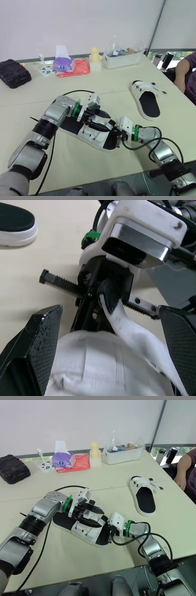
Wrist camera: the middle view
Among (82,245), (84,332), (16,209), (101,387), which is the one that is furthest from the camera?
(16,209)

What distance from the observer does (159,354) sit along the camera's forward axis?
107 mm

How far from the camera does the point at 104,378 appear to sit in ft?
0.329

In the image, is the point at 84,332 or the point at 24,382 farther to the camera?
the point at 84,332

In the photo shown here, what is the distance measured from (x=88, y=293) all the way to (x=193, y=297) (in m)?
0.566

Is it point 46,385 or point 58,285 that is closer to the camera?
point 46,385

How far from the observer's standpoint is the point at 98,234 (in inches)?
6.71

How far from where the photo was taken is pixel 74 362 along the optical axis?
0.337 feet

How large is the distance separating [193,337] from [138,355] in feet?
0.184

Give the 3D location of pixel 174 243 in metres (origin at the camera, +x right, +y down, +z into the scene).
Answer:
(0.047, -0.034, 0.099)

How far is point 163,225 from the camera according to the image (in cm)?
9.6

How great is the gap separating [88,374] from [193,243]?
0.256m

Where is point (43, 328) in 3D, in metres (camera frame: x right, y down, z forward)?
(-0.024, 0.013, 0.071)

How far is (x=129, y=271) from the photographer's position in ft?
0.481

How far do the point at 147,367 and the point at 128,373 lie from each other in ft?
0.052

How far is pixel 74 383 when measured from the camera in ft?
0.303

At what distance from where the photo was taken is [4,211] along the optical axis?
24.8cm

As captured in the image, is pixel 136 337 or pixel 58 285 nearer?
pixel 136 337

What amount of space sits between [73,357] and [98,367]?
0.018 meters

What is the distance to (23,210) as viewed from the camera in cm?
26.5

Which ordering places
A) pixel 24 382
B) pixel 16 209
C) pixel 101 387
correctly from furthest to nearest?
pixel 16 209 → pixel 101 387 → pixel 24 382

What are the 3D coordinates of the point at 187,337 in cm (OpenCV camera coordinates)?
(4.0, 1.8, 7.2)

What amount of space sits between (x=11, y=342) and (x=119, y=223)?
8.8 centimetres
